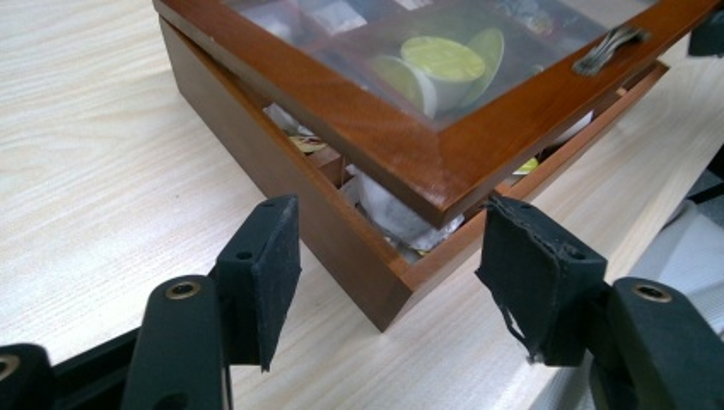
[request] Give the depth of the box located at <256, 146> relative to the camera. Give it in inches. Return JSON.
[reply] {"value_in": 6.8}
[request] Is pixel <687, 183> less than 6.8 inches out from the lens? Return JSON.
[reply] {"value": false}
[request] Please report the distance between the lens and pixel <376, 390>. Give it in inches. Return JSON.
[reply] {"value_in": 6.0}
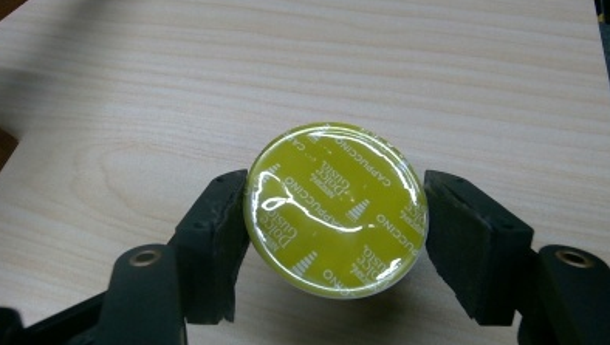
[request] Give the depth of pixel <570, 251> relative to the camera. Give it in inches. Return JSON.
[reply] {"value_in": 2.6}
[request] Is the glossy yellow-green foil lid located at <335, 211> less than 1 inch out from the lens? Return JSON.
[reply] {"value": false}
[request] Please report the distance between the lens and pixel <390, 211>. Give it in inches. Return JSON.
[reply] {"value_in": 3.2}
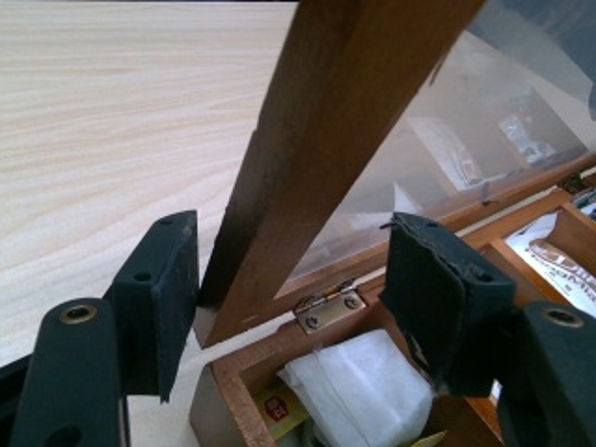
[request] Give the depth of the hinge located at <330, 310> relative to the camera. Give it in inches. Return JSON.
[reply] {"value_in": 5.0}
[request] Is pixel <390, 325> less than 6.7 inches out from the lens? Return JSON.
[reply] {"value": true}
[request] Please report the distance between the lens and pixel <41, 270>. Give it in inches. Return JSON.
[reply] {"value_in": 6.2}
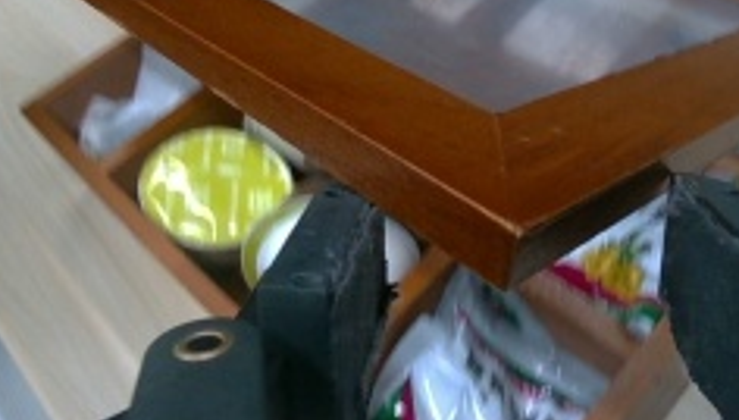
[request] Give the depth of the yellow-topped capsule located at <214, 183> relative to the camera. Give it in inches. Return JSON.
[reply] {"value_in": 10.1}
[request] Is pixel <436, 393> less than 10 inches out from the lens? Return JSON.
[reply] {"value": true}
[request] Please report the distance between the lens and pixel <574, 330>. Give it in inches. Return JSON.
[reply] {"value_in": 6.8}
